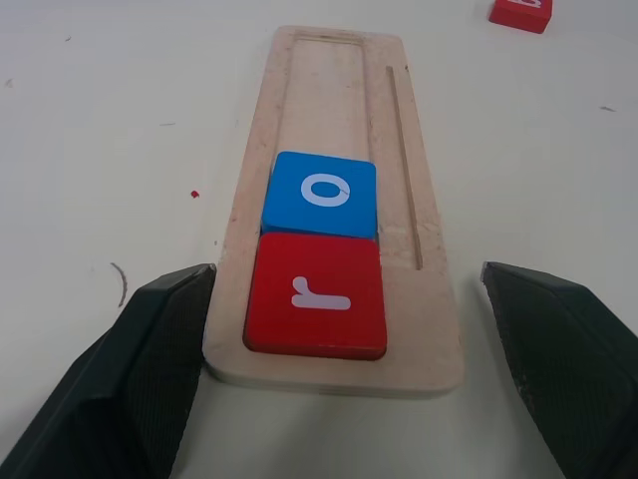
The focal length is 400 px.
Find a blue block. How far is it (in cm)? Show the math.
Pixel: (324, 195)
Edges: (268, 191), (375, 197)
Apparent size = √((375 − 268)² + (197 − 191)²) = 107 px
Real size ≈ 3.0 cm
Distance from the camera = focal length × real size / apparent size = 400 × 3.0 / 107 = 11.2 cm
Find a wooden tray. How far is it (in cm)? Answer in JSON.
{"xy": [335, 97], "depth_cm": 15.9}
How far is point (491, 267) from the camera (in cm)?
9.6
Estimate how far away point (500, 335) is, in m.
0.098
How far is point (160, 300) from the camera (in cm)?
7.3
